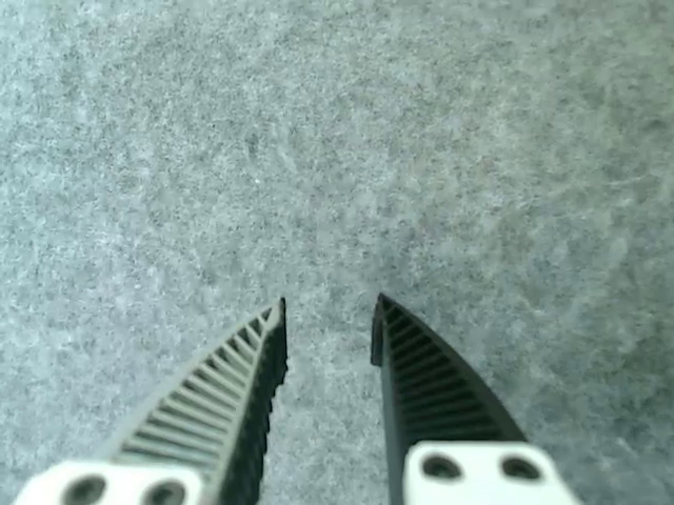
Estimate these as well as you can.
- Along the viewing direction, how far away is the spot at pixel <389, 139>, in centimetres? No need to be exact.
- Approximately 16 cm
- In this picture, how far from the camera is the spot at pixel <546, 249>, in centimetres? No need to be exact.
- Approximately 15 cm
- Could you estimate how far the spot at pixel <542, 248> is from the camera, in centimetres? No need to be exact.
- Approximately 15 cm
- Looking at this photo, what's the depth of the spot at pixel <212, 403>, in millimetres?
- Approximately 95 mm
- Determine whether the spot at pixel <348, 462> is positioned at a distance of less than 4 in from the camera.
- Nope
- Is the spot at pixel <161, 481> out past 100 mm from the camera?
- Nope
